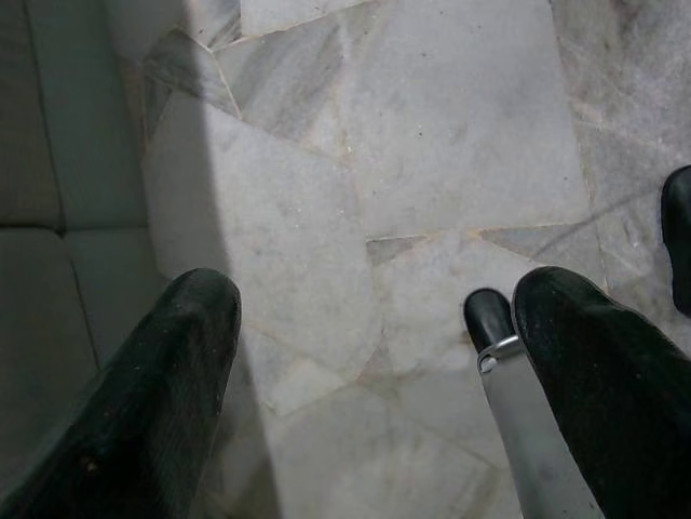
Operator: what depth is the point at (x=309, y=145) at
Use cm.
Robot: 66.8 centimeters.
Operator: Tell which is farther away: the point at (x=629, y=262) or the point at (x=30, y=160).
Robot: The point at (x=629, y=262).
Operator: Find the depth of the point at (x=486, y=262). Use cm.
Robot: 63.1 centimeters.
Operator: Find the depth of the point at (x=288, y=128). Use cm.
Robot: 67.2 centimeters.
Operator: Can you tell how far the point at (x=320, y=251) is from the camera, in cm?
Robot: 68.1 centimeters.
